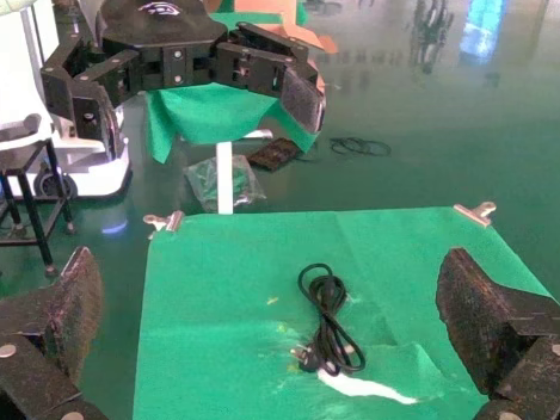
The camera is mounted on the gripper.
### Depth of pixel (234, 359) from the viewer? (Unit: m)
0.679 metres

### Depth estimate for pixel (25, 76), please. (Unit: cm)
209.8 centimetres

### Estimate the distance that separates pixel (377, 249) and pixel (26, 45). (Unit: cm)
180.8 centimetres

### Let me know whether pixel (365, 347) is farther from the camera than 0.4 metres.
yep

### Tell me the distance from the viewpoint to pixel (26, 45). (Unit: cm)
204.4 centimetres

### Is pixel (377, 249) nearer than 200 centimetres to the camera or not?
yep

